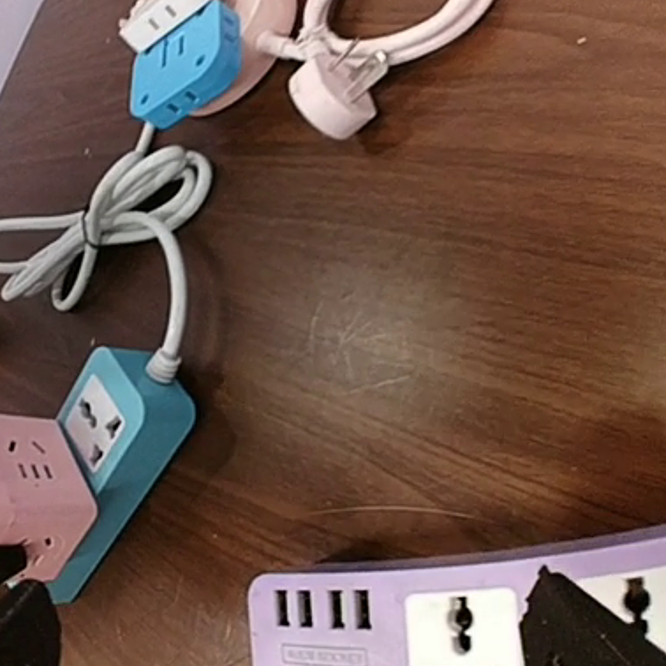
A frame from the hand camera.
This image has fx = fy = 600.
Would pushing the purple socket strip toward the blue plug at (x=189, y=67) send it rightward in this image?
No

Viewing this photo the right way up, on which side of the purple socket strip does the blue plug appear: right or left?
Left

Reading the picture as a north-up map, is the blue plug further south than the purple socket strip?
No

